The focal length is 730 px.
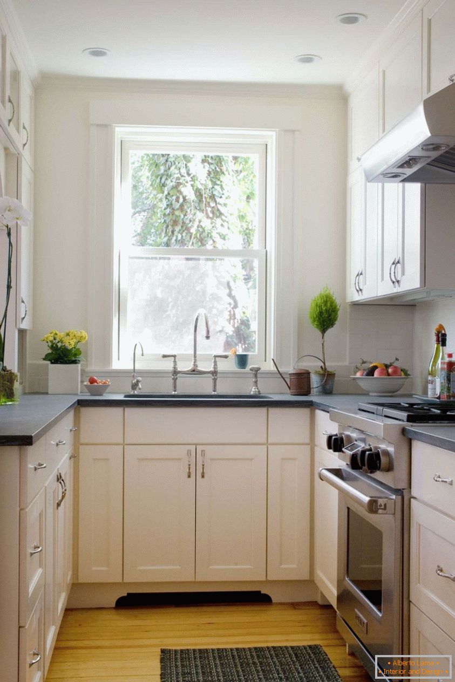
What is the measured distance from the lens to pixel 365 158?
265 centimetres

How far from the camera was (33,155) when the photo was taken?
384 centimetres

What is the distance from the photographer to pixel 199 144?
13.3 feet

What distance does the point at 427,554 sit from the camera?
203 cm

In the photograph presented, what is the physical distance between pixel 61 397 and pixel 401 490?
1793 mm

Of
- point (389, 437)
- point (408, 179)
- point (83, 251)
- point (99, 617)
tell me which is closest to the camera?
point (389, 437)

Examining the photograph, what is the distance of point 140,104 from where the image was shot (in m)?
3.90

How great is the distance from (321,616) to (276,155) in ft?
7.77

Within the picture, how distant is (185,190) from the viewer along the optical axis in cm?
407

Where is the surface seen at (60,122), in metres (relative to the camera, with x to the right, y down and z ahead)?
(-0.89, -1.17, 3.89)

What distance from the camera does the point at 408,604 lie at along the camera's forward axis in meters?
2.17

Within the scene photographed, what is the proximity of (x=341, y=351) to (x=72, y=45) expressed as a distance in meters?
2.06

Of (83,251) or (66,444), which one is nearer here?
(66,444)

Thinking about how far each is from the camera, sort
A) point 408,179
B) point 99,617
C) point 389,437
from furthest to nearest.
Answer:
point 99,617, point 408,179, point 389,437

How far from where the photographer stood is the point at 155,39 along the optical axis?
337 cm

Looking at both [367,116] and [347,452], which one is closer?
[347,452]

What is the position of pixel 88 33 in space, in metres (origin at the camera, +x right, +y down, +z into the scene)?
(-0.63, -1.40, 3.31)

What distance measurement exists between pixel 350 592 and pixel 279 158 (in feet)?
7.64

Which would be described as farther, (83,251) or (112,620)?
(83,251)

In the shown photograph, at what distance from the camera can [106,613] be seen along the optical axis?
3.24 m

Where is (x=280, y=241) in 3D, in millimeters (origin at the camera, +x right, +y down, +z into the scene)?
(288, -539, 3967)

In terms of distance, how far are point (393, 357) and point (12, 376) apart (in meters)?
2.03

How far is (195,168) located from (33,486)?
8.14 ft
